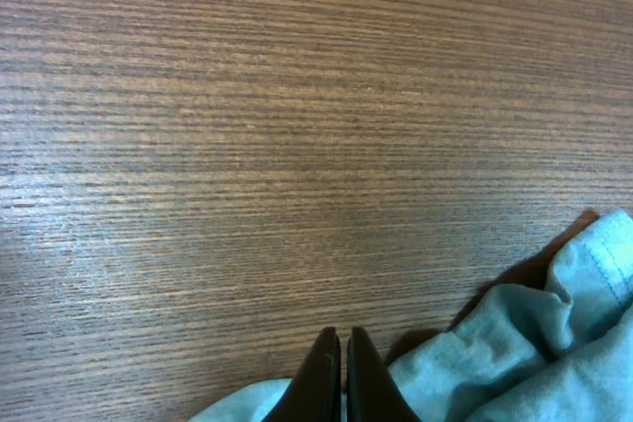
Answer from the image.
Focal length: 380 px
claw alignment to the blue cloth at x=593, y=349 (cm) = right 7.7; down 1.8
gripper approach distance the blue cloth at x=593, y=349 (cm) = 1.6
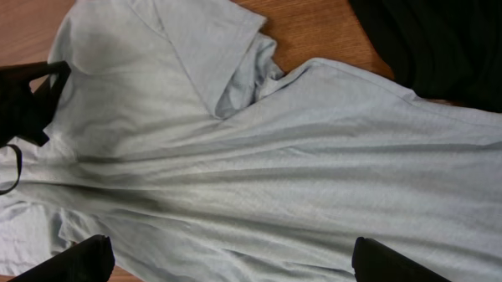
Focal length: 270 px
gripper approach distance the grey-blue cloth at x=232, y=163 (cm) = 20.0
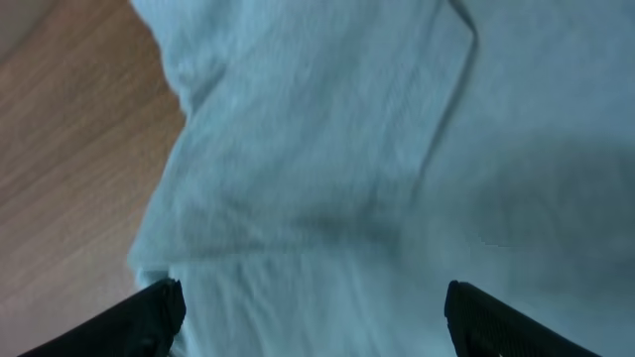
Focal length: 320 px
gripper approach distance the grey-blue cloth at x=402, y=158 (cm) = 5.0
